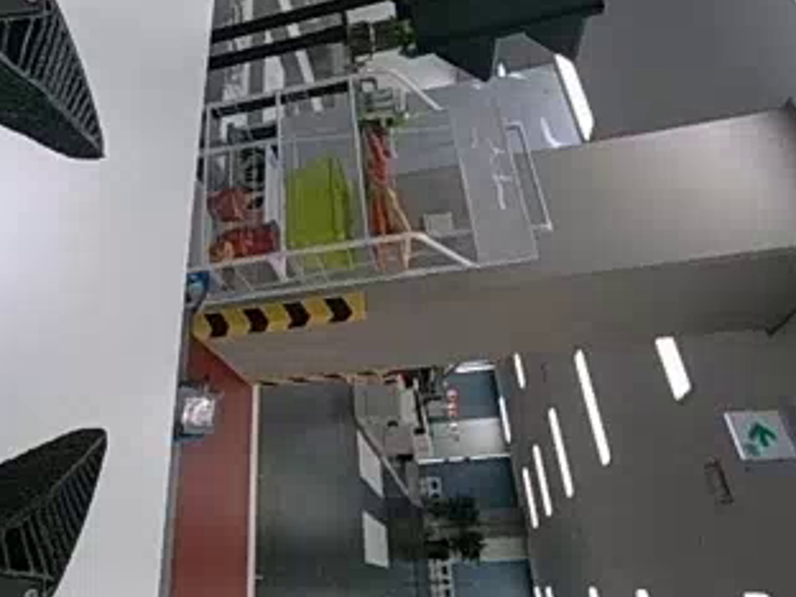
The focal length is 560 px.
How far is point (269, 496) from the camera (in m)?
3.378
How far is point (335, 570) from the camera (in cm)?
476.1
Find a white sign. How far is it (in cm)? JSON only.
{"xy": [761, 437], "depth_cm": 262.5}
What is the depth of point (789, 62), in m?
2.332
